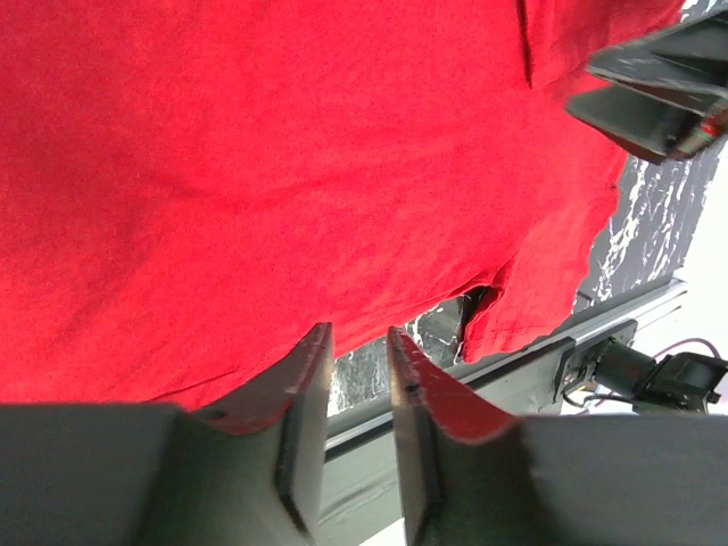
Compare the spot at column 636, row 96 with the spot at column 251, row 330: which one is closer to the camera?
The spot at column 251, row 330
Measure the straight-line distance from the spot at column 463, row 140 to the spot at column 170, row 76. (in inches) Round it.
8 inches
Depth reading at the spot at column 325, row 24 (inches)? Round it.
9 inches
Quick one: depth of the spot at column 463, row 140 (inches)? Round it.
12 inches
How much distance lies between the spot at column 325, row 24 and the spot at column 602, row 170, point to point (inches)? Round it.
13 inches
